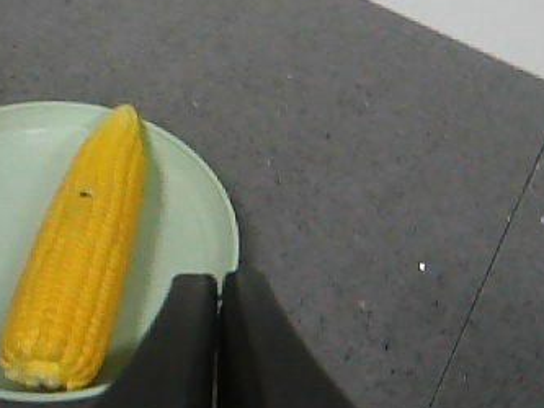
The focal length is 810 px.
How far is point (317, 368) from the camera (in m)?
0.09
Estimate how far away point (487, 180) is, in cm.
55.2
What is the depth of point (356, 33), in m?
0.65
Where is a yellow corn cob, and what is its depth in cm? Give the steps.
Location: (61, 320)
Edges: (38, 234), (129, 261)
Size in pixels = √((129 − 38)² + (261 − 234)²) = 95 px
True size ≈ 4.7 cm
Depth = focal length × true size / size in pixels = 810 × 4.7 / 95 = 40.1 cm
